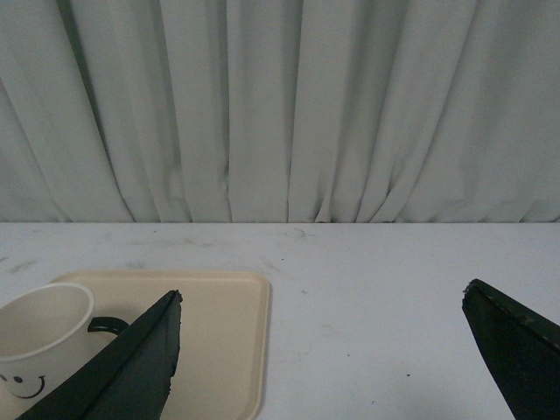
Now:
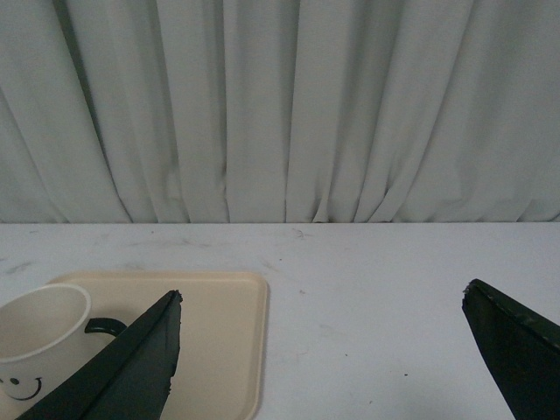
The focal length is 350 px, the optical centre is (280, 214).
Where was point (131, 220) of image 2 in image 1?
[134, 220]
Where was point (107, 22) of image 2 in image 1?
[110, 21]
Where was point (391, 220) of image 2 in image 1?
[393, 221]
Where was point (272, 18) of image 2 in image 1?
[275, 18]
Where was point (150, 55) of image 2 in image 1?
[153, 55]
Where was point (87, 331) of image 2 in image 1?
[90, 330]
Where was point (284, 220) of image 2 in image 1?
[287, 220]
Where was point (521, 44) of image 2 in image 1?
[524, 44]
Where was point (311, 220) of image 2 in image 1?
[314, 220]
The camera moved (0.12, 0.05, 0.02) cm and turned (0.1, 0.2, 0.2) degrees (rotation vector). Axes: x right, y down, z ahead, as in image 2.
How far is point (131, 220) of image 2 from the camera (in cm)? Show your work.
In image 1: (134, 220)
Lens distortion: small
Without the rotation = (134, 220) rotated by (-0.1, -0.2, -0.2) degrees = (133, 221)
Parallax in x = 133 - 131 = 2 px, too small to triangulate
Depth by eye ≈ 64.0 cm
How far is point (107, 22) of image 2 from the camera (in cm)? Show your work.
In image 1: (110, 21)
Lens distortion: small
Without the rotation = (110, 21) rotated by (-0.1, -0.2, -0.2) degrees = (108, 22)
Parallax in x = 108 - 107 = 1 px, too small to triangulate
Depth by eye ≈ 42.8 cm
